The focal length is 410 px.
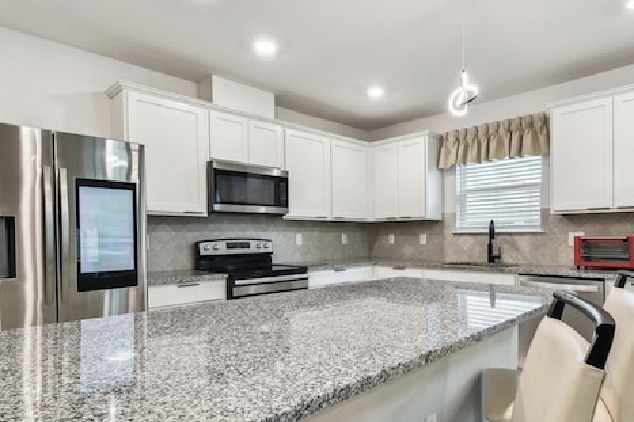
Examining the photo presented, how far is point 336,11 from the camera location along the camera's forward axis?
2531 mm

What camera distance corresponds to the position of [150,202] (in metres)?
3.07

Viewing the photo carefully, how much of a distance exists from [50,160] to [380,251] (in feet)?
11.8

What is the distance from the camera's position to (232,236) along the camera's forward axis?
152 inches

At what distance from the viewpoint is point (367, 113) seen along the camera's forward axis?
15.0ft

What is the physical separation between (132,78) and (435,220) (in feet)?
10.4

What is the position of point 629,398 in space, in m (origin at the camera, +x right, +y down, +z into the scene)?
(0.95, 0.57, 1.14)

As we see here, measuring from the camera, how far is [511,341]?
5.81 ft

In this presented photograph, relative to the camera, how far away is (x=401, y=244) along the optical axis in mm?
4824

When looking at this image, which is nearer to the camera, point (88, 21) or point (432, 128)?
point (88, 21)

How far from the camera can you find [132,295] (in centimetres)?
260

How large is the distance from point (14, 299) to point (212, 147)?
1711 mm

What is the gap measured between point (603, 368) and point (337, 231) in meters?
4.15

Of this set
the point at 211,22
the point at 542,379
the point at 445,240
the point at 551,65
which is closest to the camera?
the point at 542,379

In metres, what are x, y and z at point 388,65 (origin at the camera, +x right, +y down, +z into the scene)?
(0.59, -1.17, 3.29)

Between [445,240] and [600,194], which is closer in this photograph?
[600,194]

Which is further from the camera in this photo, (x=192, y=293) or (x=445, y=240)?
(x=445, y=240)

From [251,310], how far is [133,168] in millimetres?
1659

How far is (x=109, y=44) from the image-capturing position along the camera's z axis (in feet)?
9.99

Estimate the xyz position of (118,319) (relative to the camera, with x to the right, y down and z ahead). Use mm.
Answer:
(-639, 356, 1366)

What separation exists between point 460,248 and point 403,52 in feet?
7.13

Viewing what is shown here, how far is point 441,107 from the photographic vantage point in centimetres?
431

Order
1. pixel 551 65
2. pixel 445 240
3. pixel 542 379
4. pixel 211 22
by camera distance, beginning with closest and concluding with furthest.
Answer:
pixel 542 379
pixel 211 22
pixel 551 65
pixel 445 240
